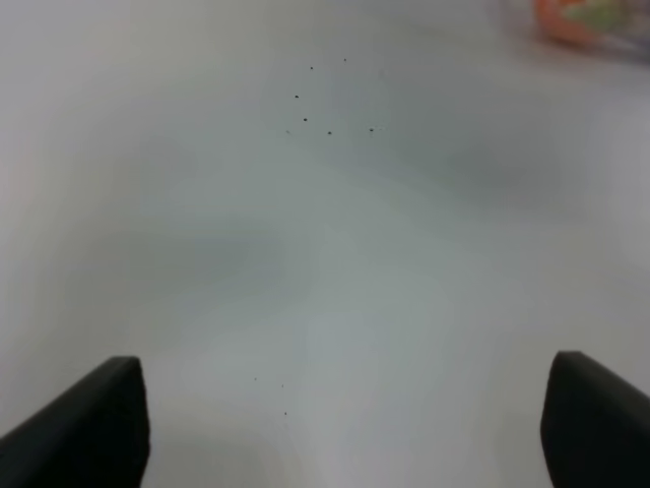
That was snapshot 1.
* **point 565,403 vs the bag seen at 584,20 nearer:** Point 565,403
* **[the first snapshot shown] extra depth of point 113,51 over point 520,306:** 133 mm
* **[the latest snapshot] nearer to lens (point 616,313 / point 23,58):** Point 616,313
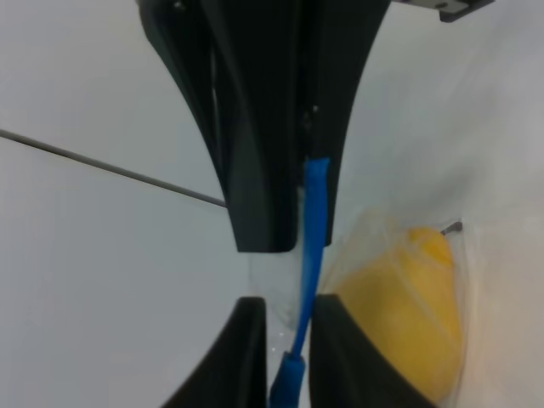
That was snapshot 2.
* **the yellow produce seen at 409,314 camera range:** 303 mm
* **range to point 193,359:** 519 mm
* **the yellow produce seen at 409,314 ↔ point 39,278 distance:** 344 mm
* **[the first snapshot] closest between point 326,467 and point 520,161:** Point 326,467
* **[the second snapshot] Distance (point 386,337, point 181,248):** 287 mm
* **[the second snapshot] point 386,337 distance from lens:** 298 mm
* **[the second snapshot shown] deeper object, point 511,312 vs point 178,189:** Point 178,189
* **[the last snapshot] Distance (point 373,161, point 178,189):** 217 mm
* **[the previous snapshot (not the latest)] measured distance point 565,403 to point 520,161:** 404 mm
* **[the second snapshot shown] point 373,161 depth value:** 434 mm
